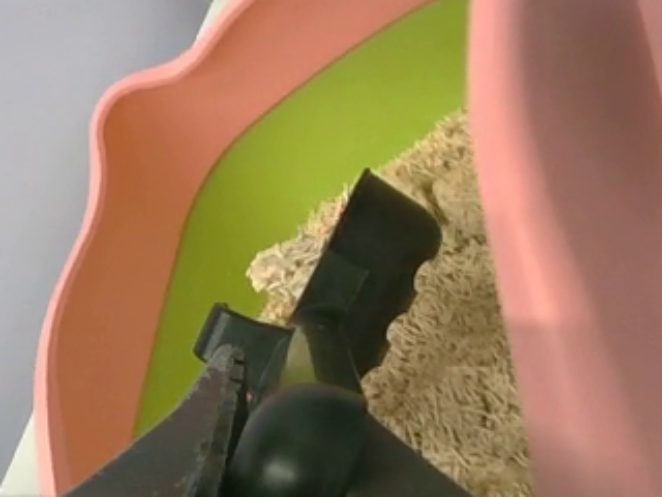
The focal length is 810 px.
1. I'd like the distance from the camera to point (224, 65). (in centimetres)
37.5 centimetres
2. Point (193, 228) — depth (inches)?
17.2 inches
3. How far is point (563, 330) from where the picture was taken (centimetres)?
17.6 centimetres
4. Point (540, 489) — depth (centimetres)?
17.1 centimetres
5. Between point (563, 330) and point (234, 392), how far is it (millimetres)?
86 millimetres
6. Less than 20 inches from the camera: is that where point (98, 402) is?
yes
